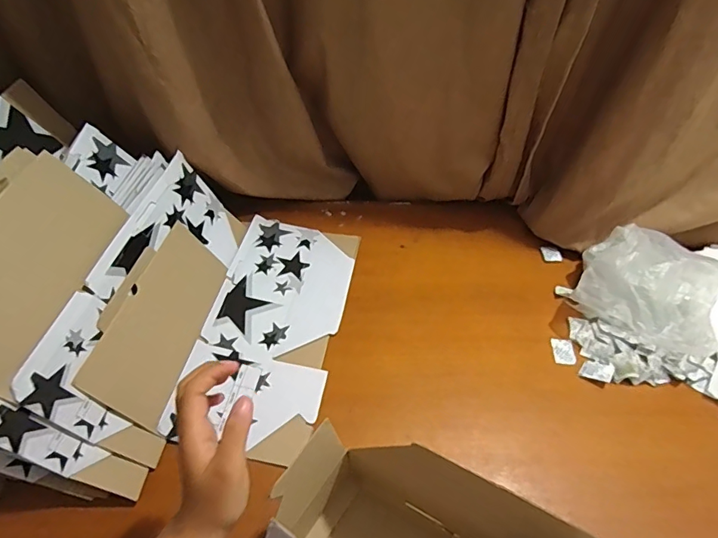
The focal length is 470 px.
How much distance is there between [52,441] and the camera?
0.491 meters

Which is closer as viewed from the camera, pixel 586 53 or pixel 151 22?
pixel 151 22

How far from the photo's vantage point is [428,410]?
649mm

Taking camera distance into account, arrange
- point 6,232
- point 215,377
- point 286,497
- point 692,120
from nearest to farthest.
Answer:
1. point 215,377
2. point 286,497
3. point 6,232
4. point 692,120

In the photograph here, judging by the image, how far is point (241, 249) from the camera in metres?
0.793

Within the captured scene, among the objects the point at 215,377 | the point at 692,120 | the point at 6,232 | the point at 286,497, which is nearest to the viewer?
the point at 215,377

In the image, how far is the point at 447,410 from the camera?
649 millimetres

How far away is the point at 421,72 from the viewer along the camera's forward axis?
27.01 inches

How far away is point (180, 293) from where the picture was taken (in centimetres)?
66.7

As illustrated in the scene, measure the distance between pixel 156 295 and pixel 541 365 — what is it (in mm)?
555

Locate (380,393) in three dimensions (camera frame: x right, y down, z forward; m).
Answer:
(0.029, 0.175, 0.662)

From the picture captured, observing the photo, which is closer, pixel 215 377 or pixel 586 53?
pixel 215 377

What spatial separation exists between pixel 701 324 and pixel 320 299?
1.729 ft

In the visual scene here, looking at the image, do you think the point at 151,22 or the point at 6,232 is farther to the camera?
the point at 151,22

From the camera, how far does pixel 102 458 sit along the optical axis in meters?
0.529

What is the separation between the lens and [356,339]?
27.96 inches

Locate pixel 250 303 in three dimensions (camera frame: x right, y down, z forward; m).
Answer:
(-0.175, 0.056, 0.738)

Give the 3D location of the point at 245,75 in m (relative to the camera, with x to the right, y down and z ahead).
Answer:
(-0.174, -0.294, 0.702)

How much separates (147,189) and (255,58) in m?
0.254

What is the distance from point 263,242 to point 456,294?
1.123ft

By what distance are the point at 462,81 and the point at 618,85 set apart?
0.667ft

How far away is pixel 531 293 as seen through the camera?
0.779 m

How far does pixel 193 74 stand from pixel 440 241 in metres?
0.493
